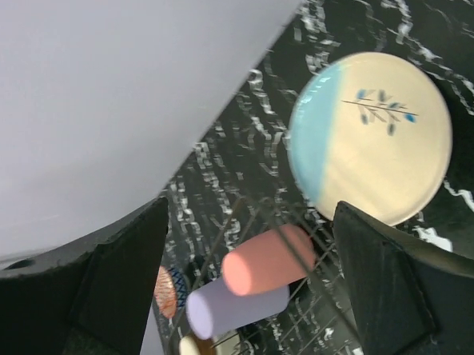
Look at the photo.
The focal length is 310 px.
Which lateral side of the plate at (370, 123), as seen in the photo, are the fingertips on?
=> Left
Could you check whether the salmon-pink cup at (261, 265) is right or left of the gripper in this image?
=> Right
